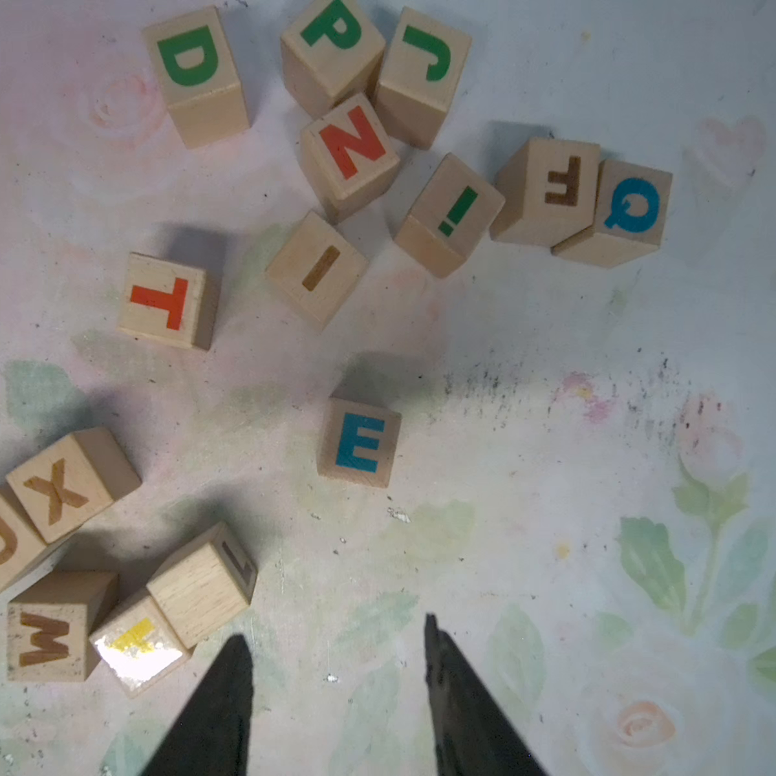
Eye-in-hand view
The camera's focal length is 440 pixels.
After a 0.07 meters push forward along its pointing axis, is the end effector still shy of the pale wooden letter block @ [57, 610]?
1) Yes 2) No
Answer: 2
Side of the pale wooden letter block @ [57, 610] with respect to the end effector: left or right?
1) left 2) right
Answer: 1
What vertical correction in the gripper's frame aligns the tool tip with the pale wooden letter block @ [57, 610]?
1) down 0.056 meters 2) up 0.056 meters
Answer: 1
